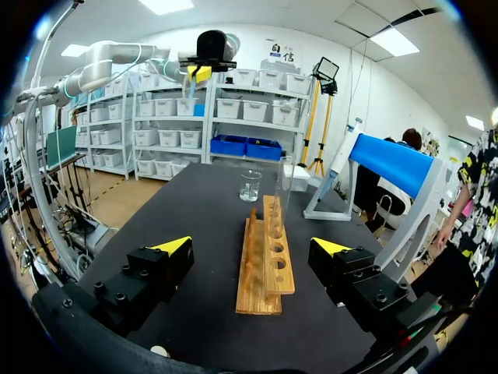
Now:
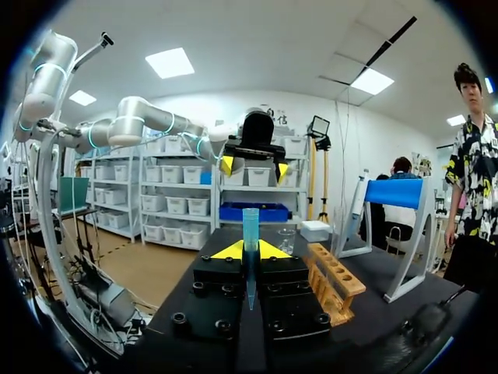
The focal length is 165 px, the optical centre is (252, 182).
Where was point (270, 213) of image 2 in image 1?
[262, 150]
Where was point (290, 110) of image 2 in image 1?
[299, 49]
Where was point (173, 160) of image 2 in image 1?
[169, 92]
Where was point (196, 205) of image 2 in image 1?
[188, 137]
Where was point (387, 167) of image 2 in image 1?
[397, 134]
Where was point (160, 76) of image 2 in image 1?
[156, 13]
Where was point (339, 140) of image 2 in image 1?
[348, 89]
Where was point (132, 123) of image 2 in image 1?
[99, 67]
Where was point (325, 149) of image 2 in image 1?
[330, 94]
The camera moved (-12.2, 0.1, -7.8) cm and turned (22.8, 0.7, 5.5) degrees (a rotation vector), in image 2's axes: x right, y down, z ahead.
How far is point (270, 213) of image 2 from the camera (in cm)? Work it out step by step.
In image 1: (262, 150)
Lens distortion: small
With the camera's turn undone = (262, 150) rotated by (-22.8, -0.7, -5.5) degrees = (260, 216)
Shift in x = 260 − 270 = -10 px
Pixels from centre = 260 − 252 = 8 px
Depth = (focal length × move right − pixels from centre × move ahead) / shift = (165 × (-12.2) − 8 × (-7.8)) / (-10) = (-2013 − (-62.4)) / (-10) = -1950.6 / (-10) = 195.1 cm
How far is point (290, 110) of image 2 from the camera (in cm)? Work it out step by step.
In image 1: (299, 49)
Lens distortion: too large to triangulate
Depth by eye ≈ 255.9 cm
